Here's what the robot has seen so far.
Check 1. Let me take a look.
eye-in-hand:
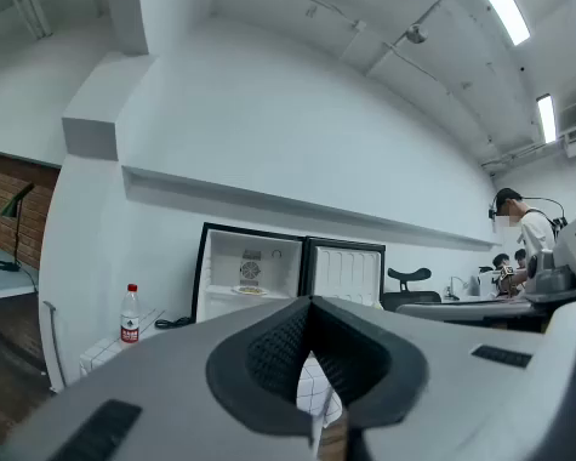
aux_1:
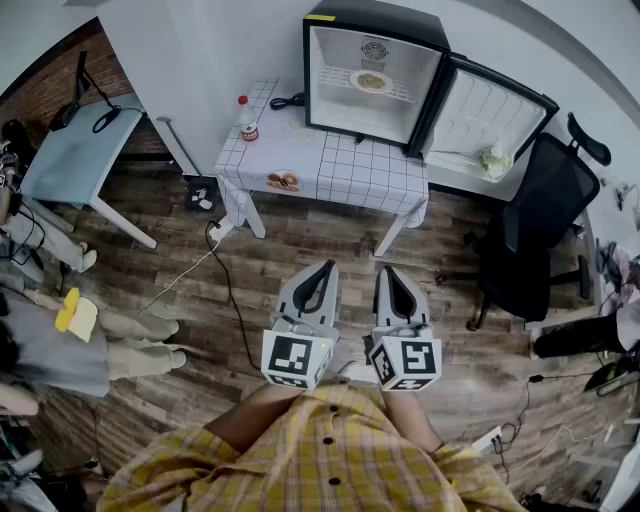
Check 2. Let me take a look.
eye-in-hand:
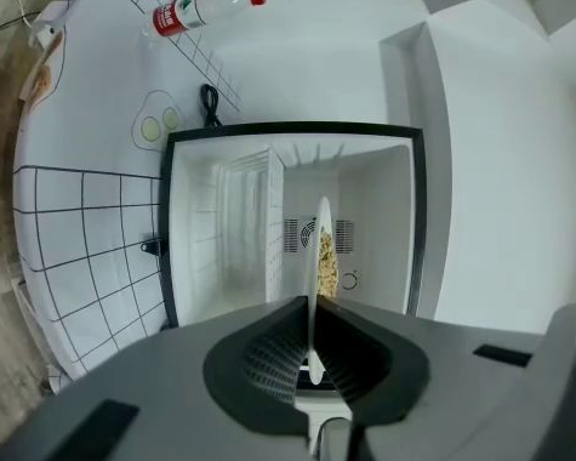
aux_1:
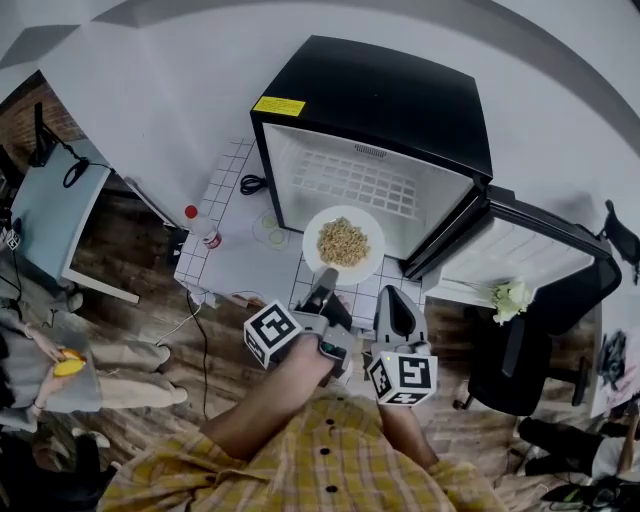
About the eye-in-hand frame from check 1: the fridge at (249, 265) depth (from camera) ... 35 inches.
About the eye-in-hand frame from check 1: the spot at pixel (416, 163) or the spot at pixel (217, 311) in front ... The spot at pixel (217, 311).
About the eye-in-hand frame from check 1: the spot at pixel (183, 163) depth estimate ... 33 inches.
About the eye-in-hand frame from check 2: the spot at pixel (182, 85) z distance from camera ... 12 inches.
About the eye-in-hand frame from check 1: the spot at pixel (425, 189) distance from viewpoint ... 56 inches.
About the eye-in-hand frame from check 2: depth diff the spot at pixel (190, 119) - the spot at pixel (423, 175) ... 5 inches.
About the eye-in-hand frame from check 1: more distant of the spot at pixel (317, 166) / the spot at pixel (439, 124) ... The spot at pixel (439, 124).
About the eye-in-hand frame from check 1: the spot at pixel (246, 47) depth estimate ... 40 inches.
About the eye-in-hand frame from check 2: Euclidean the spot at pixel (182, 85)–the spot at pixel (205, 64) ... 5 inches.
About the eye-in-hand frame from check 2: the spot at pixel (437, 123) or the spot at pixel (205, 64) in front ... The spot at pixel (205, 64).
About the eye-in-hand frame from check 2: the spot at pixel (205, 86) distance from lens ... 15 inches.
